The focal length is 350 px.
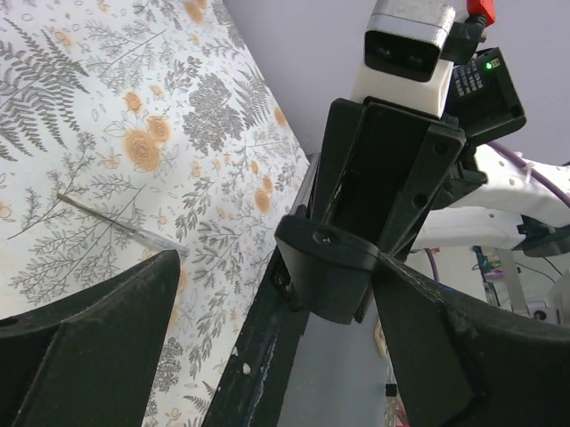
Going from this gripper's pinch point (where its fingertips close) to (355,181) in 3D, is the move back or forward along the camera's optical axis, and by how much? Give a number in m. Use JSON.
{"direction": "forward", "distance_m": 0.093}

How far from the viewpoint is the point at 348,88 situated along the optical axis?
0.684 m

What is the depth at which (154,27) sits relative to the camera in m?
0.435

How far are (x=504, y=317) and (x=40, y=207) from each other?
30.6cm

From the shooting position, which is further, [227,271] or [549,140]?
[549,140]

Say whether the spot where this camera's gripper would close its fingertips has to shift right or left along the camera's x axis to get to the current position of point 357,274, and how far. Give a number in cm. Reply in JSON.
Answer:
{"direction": "right", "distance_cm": 3.2}

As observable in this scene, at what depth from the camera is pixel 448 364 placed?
8.2 centimetres

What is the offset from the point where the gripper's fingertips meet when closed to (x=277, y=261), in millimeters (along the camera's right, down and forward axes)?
(0, 51, 393)

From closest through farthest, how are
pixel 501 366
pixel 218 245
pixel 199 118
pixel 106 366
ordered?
1. pixel 501 366
2. pixel 106 366
3. pixel 218 245
4. pixel 199 118

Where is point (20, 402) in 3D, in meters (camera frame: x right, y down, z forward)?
(-0.046, 0.033, 0.062)

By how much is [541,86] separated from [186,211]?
63.2cm

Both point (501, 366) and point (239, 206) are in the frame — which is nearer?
point (501, 366)

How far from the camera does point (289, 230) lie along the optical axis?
0.137 metres

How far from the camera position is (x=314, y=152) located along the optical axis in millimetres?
789

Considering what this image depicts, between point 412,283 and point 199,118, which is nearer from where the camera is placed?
point 412,283

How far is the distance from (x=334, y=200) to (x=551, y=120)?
0.631 metres

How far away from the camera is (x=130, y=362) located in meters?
0.101

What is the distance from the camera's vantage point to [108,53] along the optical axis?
36.3 centimetres

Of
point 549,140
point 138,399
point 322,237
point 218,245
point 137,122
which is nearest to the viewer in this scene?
point 138,399

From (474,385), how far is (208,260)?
0.366 meters

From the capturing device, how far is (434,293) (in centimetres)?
9.6

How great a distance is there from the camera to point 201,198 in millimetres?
431

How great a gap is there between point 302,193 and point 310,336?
0.869ft

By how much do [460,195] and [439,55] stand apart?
0.663ft

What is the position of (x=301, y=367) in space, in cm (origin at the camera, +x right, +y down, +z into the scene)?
(3.6, 23.0, 53.0)

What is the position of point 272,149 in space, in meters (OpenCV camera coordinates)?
(-0.011, -0.121, 0.623)

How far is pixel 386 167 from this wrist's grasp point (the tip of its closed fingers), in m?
0.120
